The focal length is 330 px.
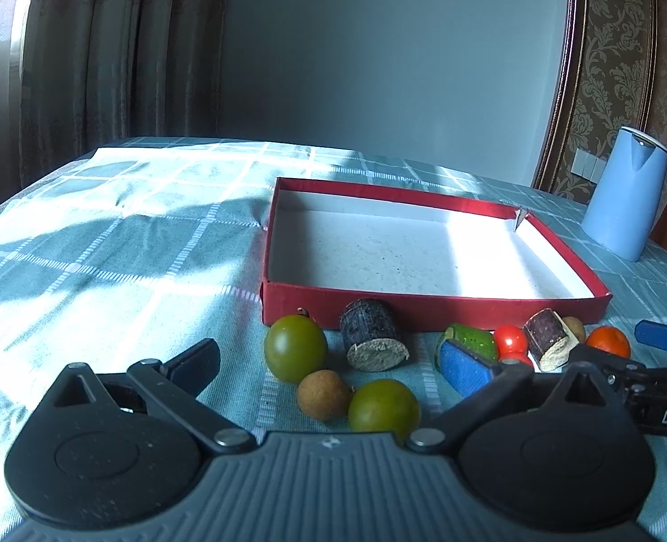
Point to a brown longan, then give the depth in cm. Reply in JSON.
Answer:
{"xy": [324, 394], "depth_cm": 14.5}

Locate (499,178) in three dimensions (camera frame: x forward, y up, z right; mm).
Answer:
(1056, 326, 597)

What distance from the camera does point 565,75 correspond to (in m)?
0.724

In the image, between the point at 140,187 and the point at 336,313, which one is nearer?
the point at 336,313

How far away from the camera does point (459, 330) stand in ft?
0.606

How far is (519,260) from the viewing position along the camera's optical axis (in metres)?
0.333

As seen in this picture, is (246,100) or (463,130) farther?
(246,100)

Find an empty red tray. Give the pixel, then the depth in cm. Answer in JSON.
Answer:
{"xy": [429, 310], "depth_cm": 20.6}

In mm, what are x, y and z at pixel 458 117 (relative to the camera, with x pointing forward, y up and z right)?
(996, 521, 429)

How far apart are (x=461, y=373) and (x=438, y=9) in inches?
46.73

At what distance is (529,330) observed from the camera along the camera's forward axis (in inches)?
8.28

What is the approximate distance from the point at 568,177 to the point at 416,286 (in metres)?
1.012

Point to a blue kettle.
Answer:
(622, 192)

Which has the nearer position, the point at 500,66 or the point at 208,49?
the point at 500,66

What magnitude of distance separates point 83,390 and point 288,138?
48.44 inches

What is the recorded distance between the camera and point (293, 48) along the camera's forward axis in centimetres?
99.4

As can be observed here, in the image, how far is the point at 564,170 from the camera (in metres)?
0.881

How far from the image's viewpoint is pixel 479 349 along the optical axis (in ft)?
0.581

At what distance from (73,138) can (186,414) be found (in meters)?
0.905

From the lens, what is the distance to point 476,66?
88.5 cm
